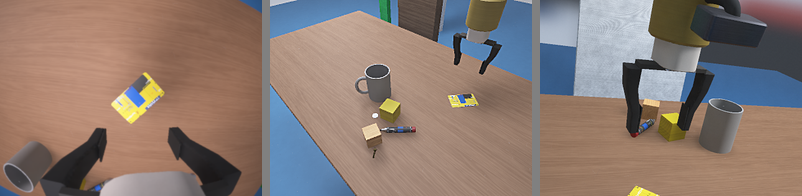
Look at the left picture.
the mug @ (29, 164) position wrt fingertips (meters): 0.197 left, 0.107 down, 0.054 forward
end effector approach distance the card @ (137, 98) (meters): 0.126
